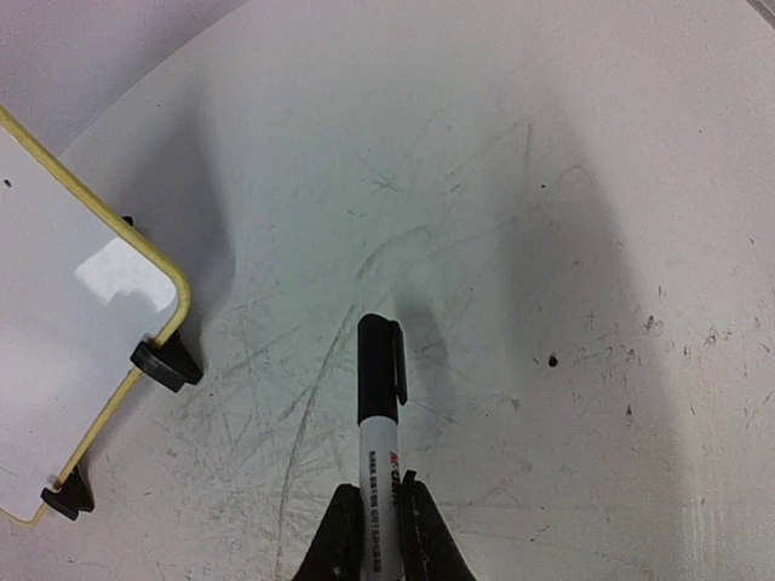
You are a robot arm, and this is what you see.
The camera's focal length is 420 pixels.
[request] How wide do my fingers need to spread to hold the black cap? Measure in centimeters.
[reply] around 1.5 cm
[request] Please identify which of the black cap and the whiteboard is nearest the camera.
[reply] the black cap
